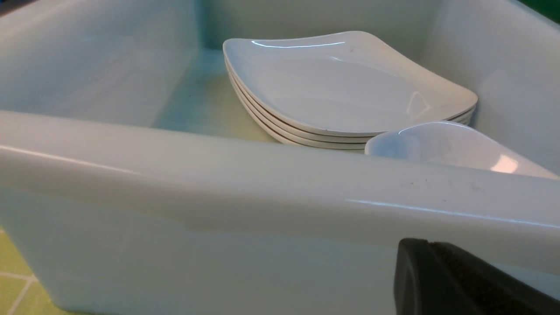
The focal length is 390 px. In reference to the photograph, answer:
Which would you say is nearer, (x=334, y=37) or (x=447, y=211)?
(x=447, y=211)

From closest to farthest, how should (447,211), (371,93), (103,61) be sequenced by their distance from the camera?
(447,211), (103,61), (371,93)

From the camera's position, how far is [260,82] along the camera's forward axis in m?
0.41

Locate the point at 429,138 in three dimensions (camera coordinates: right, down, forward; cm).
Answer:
(11.5, -1.9, 30.9)

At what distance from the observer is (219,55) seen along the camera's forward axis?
52.5cm

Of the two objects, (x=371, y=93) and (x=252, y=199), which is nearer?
(x=252, y=199)

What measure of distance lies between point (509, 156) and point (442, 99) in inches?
5.80

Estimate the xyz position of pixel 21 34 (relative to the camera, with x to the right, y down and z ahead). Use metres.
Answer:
(-0.140, -0.068, 0.212)

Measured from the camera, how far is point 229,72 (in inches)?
16.08

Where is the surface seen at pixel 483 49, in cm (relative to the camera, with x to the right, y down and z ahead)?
(20.0, -11.2, 39.4)

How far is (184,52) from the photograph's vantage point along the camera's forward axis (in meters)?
0.47

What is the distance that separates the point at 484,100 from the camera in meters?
0.38

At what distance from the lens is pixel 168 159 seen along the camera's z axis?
0.11 metres

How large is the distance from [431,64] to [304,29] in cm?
16.9

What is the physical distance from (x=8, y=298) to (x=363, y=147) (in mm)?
284

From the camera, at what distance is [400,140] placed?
0.31 m

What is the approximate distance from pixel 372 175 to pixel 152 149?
0.06 metres

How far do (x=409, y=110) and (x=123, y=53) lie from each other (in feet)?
0.91

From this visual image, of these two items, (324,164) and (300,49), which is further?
(300,49)

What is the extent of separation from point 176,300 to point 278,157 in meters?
0.10

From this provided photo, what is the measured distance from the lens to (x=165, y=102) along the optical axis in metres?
0.42

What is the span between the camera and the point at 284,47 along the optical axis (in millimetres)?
470

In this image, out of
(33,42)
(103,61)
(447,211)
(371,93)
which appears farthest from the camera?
(371,93)
